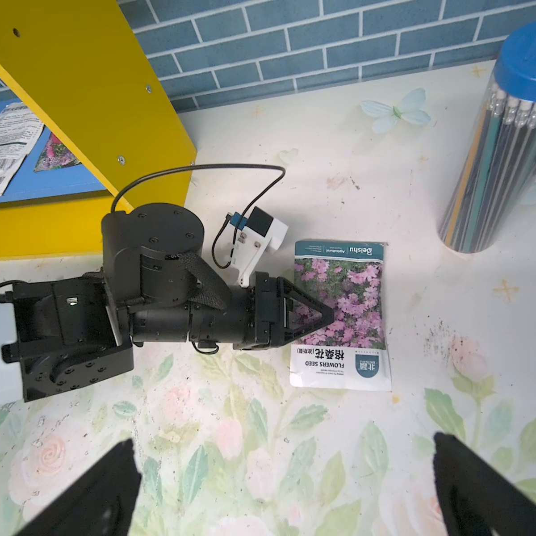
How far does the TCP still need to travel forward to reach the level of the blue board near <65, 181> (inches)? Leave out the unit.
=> 12.6
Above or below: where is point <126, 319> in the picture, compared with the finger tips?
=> above
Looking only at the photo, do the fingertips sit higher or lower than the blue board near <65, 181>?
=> lower
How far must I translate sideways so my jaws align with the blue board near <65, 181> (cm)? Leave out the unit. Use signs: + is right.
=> -26.7
